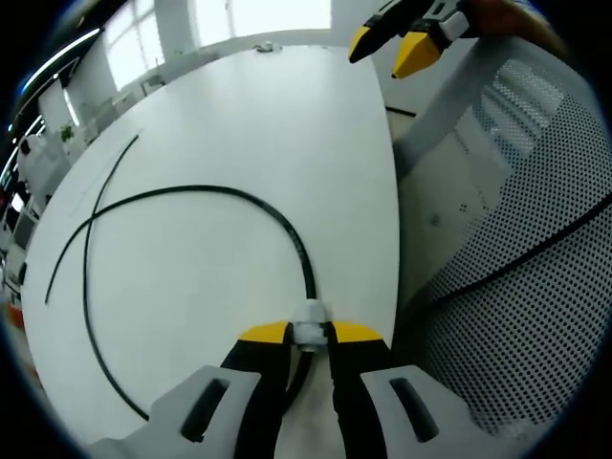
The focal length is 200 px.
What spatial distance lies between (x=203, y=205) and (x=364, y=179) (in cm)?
16.5

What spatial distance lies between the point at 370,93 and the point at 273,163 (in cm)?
32.4

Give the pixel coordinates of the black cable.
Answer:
(207,188)

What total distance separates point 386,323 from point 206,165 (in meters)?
0.25

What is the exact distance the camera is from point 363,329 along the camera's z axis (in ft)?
0.31

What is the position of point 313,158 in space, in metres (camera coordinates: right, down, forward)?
(0.005, -0.082, 0.214)

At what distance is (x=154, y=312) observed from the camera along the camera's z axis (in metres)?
0.12

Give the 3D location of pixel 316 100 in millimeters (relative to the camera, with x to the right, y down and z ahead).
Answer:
(14, -239, 314)

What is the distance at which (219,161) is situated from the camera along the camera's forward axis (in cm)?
21.9

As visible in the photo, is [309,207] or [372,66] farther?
[372,66]

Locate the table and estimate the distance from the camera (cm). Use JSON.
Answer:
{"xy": [240, 104], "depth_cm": 32.2}

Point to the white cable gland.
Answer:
(311, 322)

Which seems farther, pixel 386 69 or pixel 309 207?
pixel 386 69

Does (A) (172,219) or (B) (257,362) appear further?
(A) (172,219)

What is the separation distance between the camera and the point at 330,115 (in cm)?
27.9

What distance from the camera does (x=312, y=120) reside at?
10.55 inches

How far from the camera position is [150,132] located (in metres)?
0.31

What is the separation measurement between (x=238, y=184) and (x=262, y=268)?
0.10 meters

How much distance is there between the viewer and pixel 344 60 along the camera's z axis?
0.63 metres

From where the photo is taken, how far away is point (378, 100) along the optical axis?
328 millimetres
